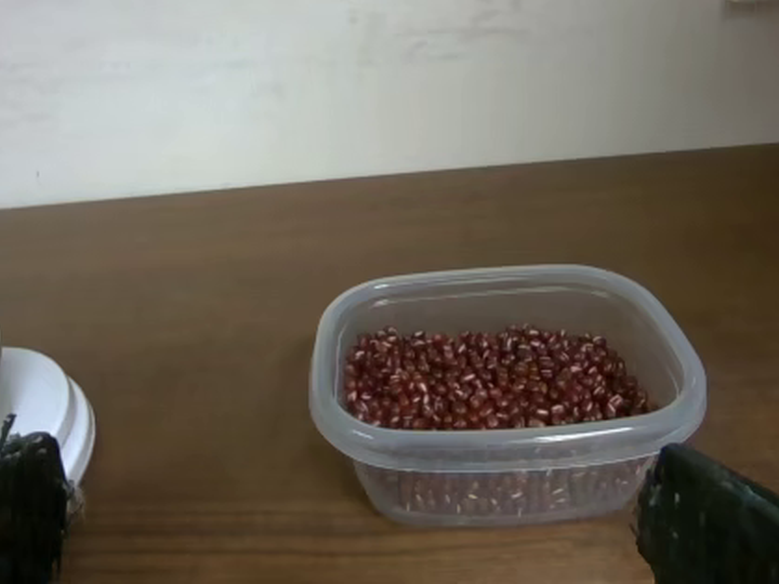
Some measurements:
(1) am I lined up on the bowl near (519, 475) to within 5 centimetres
(Y/N)
Solution: N.
(2) How far should I advance the hand so its fingertips are level with the bowl near (519, 475)?
Solution: 11 centimetres.
